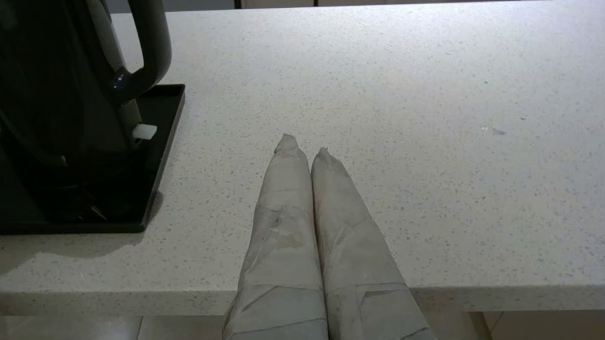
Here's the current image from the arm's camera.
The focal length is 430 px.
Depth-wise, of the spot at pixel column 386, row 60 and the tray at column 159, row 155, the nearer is the tray at column 159, row 155.
